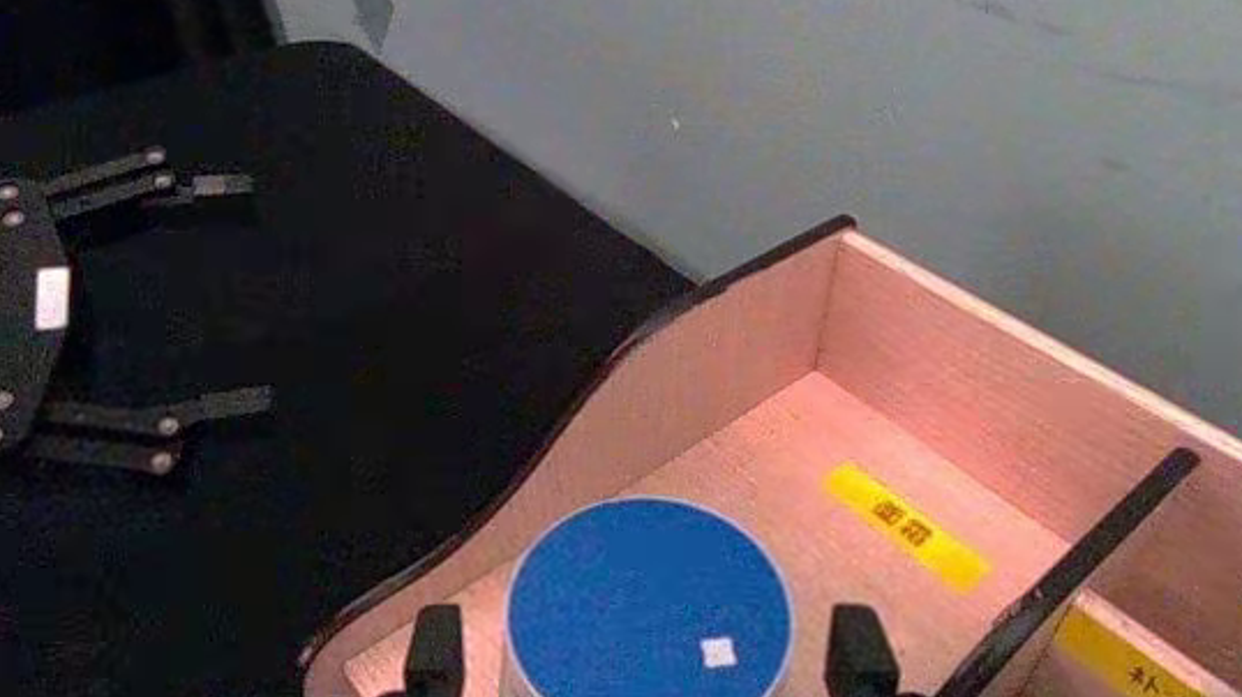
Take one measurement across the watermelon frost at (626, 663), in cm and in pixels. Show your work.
Real size ≈ 4.4 cm
Edge pixels: (503, 667), (787, 660)
Size in pixels = √((787 − 503)² + (667 − 660)²) = 284 px
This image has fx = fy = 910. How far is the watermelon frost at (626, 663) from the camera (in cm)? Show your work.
Depth = focal length × real size ÷ size in pixels = 910 × 4.4 ÷ 284 = 14.1 cm
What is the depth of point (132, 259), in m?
0.509
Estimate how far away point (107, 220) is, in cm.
27.8
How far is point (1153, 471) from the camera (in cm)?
20.3
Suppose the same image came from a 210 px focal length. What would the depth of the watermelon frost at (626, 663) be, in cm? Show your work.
Depth = focal length × real size ÷ size in pixels = 210 × 4.4 ÷ 284 = 3.3 cm
